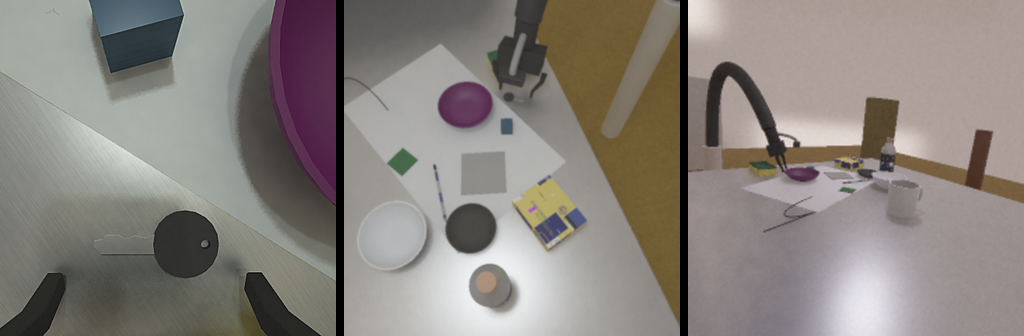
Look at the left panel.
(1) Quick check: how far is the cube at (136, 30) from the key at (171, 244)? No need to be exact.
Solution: approximately 8 cm
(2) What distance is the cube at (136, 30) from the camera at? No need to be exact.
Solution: approximately 8 cm
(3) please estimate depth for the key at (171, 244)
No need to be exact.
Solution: approximately 10 cm
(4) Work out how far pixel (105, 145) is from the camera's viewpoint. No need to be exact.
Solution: approximately 10 cm
